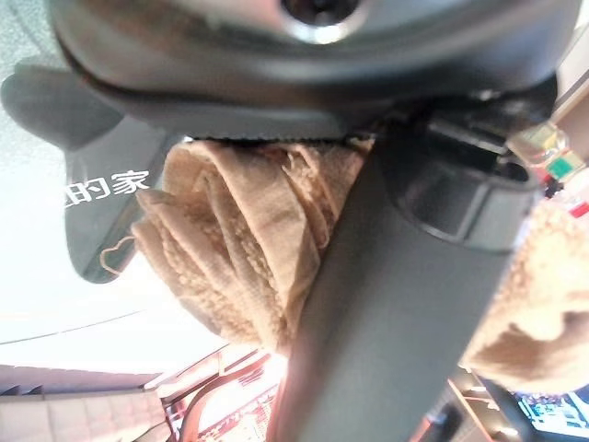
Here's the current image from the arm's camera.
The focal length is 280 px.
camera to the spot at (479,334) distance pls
approx. 3.4 inches
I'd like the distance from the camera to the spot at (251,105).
approx. 2.2 inches
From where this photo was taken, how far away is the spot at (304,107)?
approx. 2.2 inches
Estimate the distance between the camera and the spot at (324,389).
approx. 2.6 inches
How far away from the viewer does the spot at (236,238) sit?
approx. 3.3 inches
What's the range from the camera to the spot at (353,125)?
approx. 2.4 inches
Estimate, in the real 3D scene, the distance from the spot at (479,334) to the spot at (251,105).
approx. 3.6 inches
